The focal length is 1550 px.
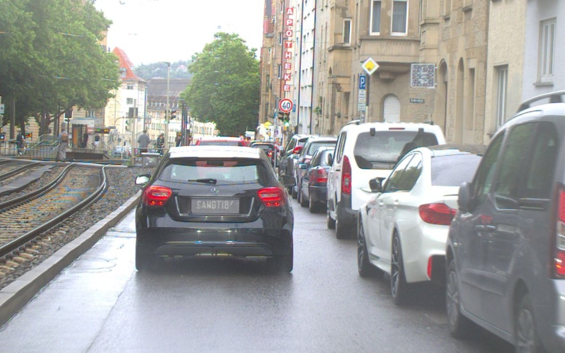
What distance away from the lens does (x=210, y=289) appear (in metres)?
16.1

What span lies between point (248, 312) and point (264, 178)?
126 inches

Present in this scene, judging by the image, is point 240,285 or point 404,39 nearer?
point 240,285

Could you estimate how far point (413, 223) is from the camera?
14.1 m

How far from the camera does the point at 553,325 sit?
8.87 meters

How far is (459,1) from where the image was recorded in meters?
45.4

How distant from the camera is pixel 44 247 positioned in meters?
20.2

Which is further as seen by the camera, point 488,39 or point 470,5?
point 470,5

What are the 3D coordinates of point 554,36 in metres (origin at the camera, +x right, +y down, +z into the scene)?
(5.61, -2.86, 32.19)

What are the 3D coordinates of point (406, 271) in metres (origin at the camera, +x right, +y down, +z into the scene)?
(1.09, 0.83, 13.73)

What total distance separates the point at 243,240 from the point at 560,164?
787cm

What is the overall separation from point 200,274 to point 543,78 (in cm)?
1746

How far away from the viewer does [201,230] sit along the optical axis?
1643 centimetres

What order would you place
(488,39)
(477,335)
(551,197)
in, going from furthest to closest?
(488,39) → (477,335) → (551,197)

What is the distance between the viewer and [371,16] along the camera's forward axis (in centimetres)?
7440

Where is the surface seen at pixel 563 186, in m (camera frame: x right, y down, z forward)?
(1.60, 0.06, 8.89)

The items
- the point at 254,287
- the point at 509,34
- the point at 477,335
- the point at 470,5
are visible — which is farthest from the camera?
the point at 470,5

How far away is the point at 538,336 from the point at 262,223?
7.48m

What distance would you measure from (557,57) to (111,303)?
780 inches

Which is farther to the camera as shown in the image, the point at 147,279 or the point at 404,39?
the point at 404,39

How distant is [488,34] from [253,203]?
969 inches

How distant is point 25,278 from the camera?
51.7 feet

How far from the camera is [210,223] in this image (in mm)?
16523
